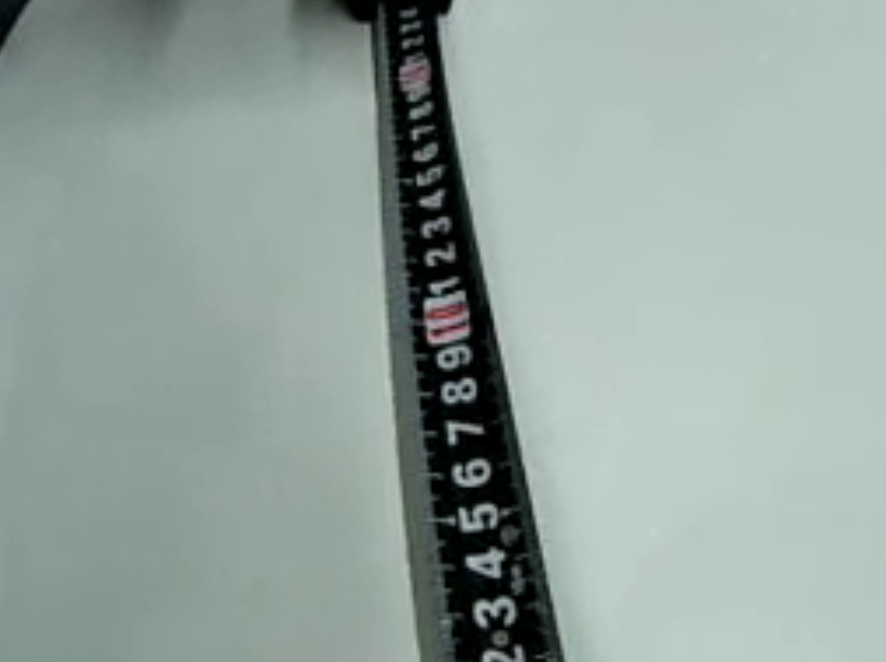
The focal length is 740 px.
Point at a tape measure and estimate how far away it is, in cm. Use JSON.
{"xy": [478, 565], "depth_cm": 14.2}
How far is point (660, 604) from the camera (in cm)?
15.1
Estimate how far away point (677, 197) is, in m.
0.215
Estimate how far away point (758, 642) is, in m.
0.147
